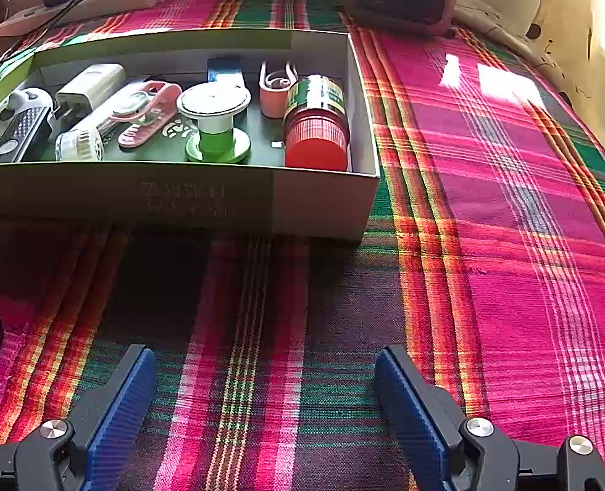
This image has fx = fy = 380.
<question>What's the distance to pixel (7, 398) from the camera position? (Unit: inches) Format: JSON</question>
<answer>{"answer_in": 3.9}</answer>
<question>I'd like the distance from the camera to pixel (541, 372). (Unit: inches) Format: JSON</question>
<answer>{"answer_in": 4.9}</answer>
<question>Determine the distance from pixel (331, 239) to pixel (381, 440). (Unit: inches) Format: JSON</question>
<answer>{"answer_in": 3.2}</answer>
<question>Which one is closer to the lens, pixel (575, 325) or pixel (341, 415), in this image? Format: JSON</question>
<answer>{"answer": "pixel (341, 415)"}</answer>
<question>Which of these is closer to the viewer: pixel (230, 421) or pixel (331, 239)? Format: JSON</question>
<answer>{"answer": "pixel (230, 421)"}</answer>
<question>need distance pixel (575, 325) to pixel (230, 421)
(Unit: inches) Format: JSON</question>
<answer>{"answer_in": 6.0}</answer>
